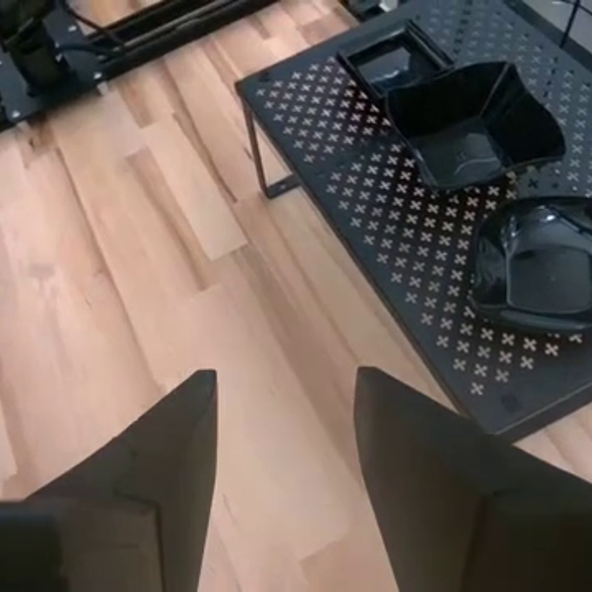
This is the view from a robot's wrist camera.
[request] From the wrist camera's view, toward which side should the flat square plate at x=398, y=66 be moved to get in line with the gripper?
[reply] left
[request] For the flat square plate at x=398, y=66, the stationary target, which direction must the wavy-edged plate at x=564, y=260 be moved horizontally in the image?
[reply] left
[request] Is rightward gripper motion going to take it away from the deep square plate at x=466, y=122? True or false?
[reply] false
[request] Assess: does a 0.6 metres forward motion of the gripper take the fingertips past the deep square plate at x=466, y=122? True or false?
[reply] true
